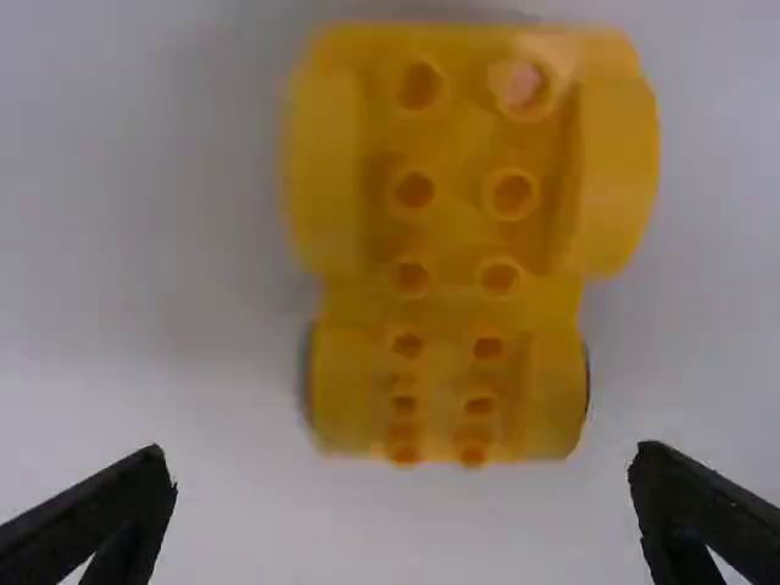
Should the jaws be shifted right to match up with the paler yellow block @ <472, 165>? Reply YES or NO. YES
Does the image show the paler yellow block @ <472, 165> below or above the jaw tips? The paler yellow block @ <472, 165> appears above the jaw tips in the image.
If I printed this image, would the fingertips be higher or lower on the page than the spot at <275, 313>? In the image, the fingertips appear lower than the spot at <275, 313>.
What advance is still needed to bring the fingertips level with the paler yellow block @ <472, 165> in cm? Around 1.2cm to go.
